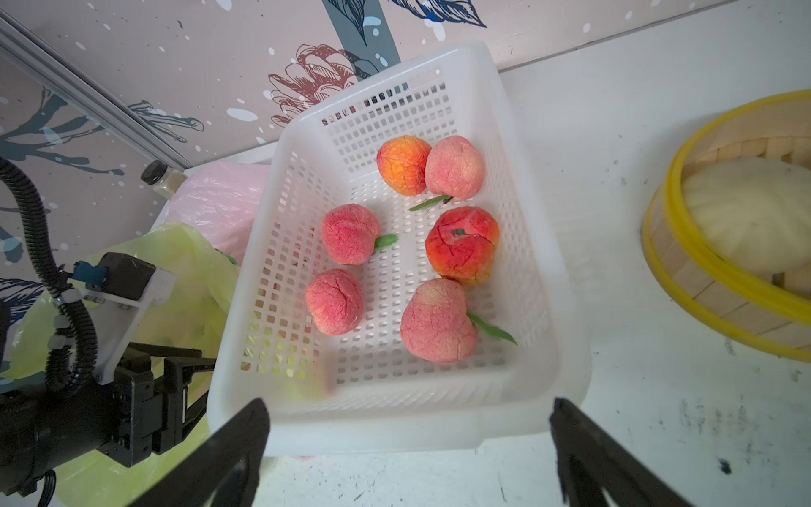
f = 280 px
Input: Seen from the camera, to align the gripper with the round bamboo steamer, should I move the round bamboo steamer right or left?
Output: Left.
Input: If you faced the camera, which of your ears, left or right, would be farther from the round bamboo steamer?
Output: Right.
